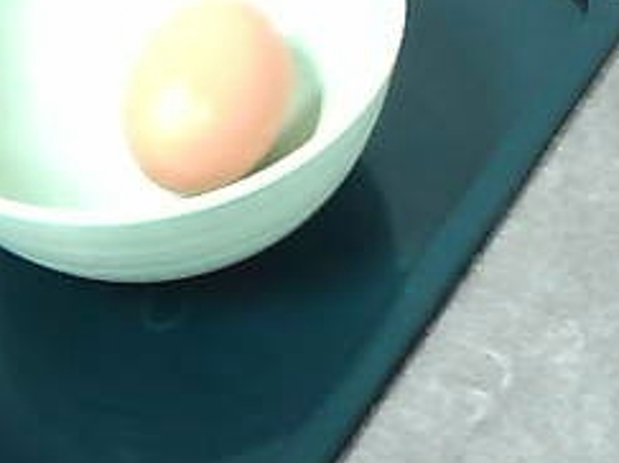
**Moving the tray at <52, 449> the least distance sideways to touch a side border, which border, right or left, would it touch?**
left

**To slip past the bowl at <14, 24> without contact, should the gripper travel along the left or right part of the frame?**
right

**The egg at <210, 82> should sit in the middle of the final image. Trimming is not allowed, only adding canvas: which side, left or right?**
left

**Which side of the image centre is crowded by the bowl at <14, 24>, right or left?**
left

